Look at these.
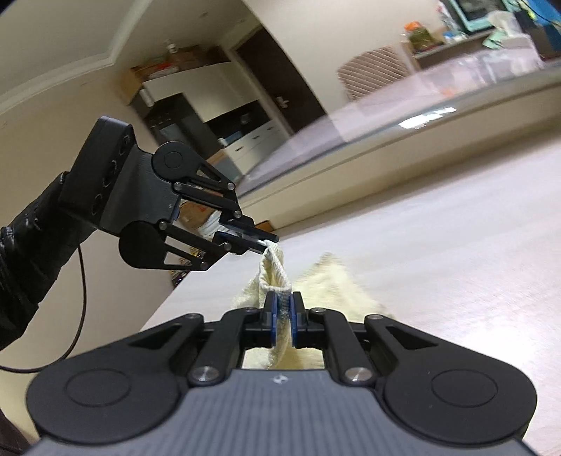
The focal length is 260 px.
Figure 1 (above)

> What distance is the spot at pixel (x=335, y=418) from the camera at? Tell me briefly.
43 mm.
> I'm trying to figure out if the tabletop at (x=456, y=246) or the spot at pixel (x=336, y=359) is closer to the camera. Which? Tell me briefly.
The spot at pixel (x=336, y=359) sits closer.
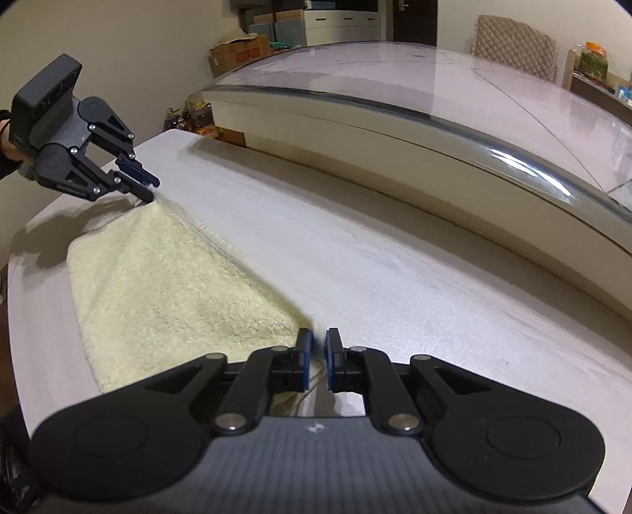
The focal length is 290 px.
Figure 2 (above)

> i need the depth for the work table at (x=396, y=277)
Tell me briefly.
216 mm or so.
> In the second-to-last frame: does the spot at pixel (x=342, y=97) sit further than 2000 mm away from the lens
no
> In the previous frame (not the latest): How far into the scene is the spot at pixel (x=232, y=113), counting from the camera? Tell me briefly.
It's roughly 2849 mm from the lens.
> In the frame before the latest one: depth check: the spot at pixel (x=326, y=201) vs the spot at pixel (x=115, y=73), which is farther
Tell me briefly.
The spot at pixel (x=115, y=73), it's more distant.
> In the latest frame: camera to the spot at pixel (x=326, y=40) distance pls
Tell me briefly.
Roughly 2013 mm.
